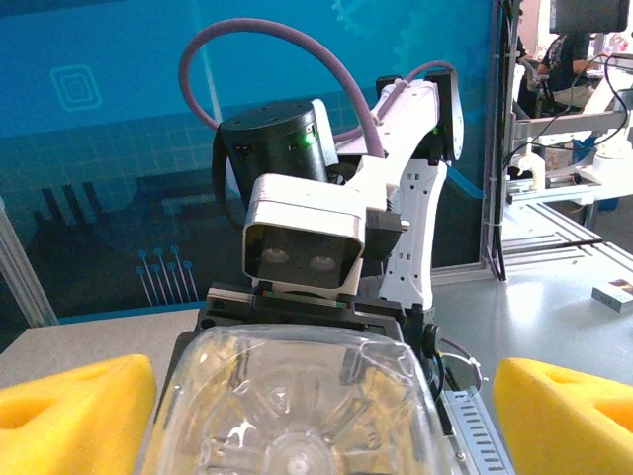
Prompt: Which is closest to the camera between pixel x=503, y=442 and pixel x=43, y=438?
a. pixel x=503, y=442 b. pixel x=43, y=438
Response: b

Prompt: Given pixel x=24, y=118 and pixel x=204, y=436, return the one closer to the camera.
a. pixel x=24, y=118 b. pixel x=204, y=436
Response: b

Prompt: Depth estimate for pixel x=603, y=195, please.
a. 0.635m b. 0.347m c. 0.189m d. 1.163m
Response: d

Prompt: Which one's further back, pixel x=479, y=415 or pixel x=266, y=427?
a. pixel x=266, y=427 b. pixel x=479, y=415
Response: b

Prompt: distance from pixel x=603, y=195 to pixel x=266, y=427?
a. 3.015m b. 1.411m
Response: b

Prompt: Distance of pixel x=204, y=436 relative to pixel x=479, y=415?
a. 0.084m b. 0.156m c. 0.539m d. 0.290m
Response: c

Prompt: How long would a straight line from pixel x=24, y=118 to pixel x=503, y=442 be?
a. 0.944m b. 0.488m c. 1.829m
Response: a

